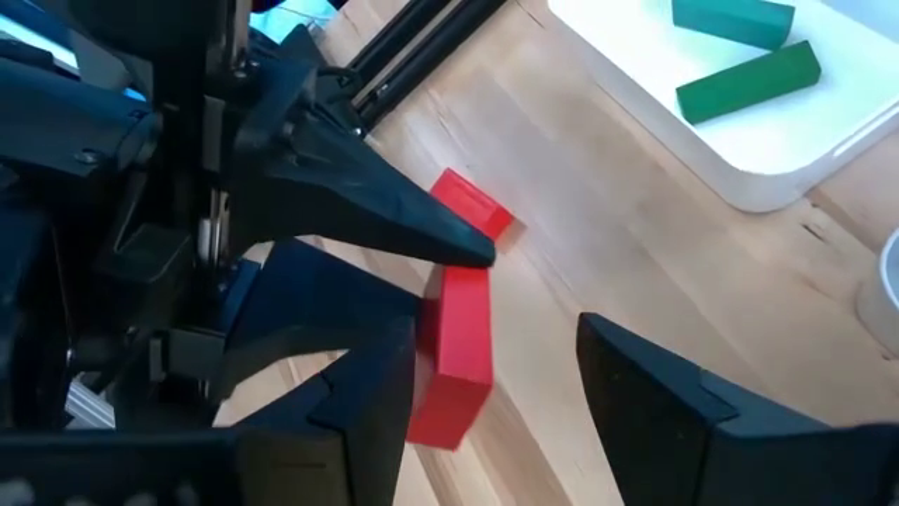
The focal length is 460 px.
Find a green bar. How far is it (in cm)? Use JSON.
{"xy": [781, 72], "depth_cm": 27.7}
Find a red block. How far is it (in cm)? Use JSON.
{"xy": [454, 364], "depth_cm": 11.2}
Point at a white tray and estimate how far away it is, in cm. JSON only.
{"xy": [766, 149], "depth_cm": 28.3}
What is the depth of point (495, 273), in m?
0.353
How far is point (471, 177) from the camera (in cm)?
38.7
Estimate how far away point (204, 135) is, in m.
0.125
